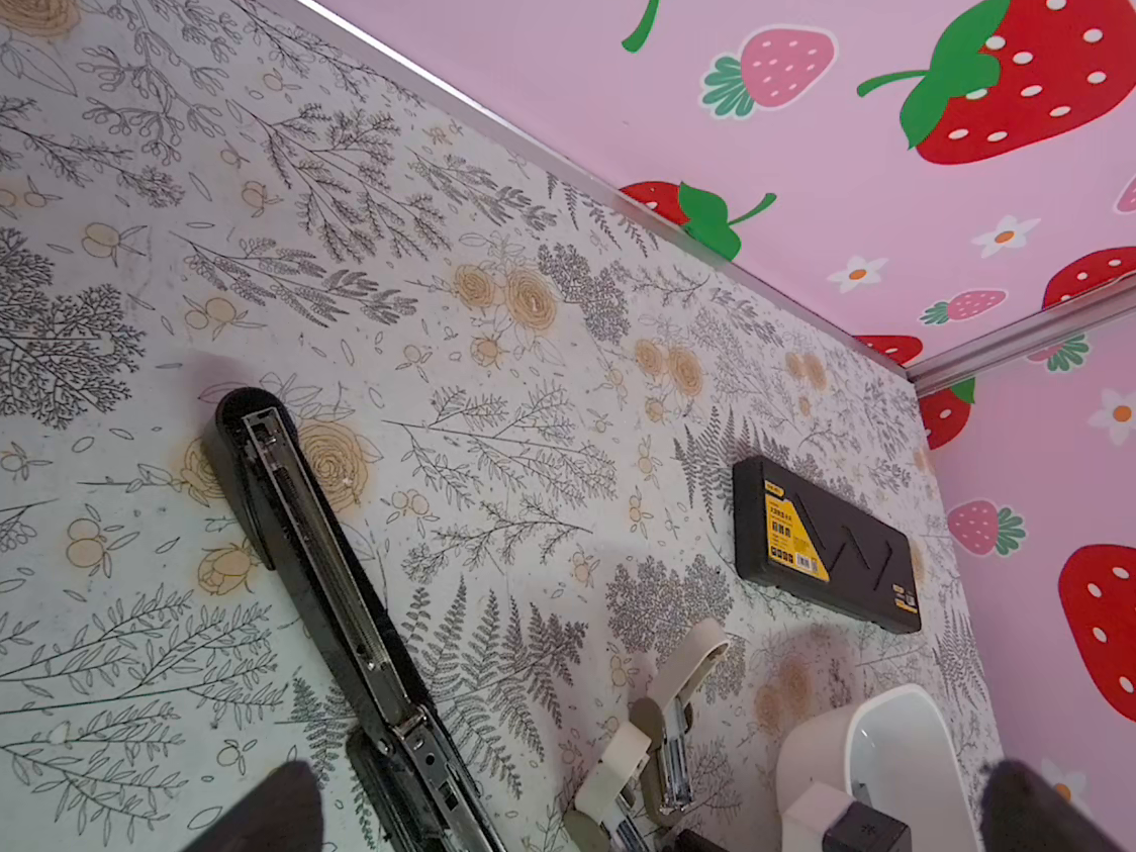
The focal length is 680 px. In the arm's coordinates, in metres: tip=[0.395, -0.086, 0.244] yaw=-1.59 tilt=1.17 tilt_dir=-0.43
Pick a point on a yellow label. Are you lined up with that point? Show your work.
Yellow label: at (789, 545)
Where the gripper would land if lowered vertically: (192, 831)
Error right in the image ≈ 0.343 m
Error up in the image ≈ 0.178 m
Image right, in the arm's axes = (cos(yaw), sin(yaw)) = (cos(-1.59), sin(-1.59)) = (-0.019, -1.000)
Image up, in the arm's axes = (-sin(yaw), cos(yaw)) = (1.000, -0.019)
Move = error right × image right + error up × image up = 0.343 × (-0.019, -1.000) + 0.178 × (1.000, -0.019) = (0.171, -0.346) m
Target = tip + move = (0.395, -0.086) + (0.171, -0.346) = (0.566, -0.432) m
Distance to move = √(0.171² + (-0.346)²) = 0.386 m
Lined up (within 0.02 m)? 0.386 ≥ 0.02, so no
